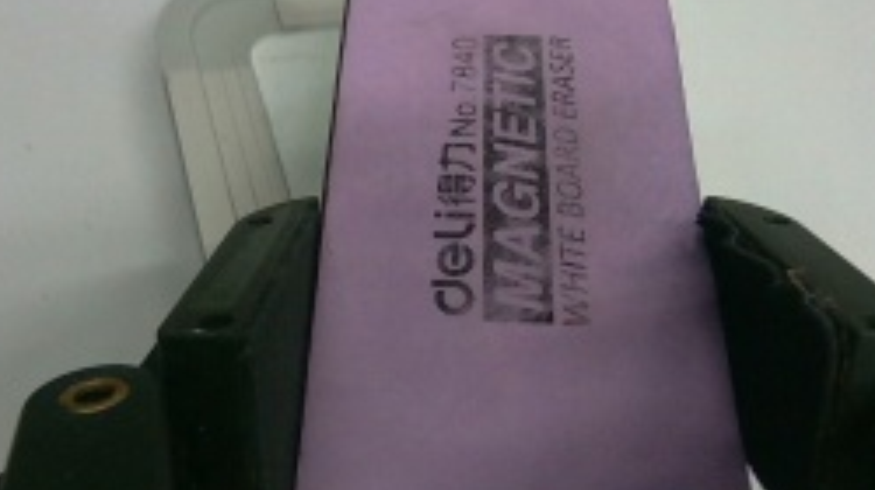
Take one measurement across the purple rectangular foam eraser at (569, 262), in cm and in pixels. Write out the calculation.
Real size ≈ 4.6 cm
Endpoints: (320, 262), (705, 262)
Size in pixels = 705 - 320 = 385 px
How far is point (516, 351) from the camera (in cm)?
8.5
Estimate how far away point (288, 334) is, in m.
0.080
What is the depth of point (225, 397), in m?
0.069
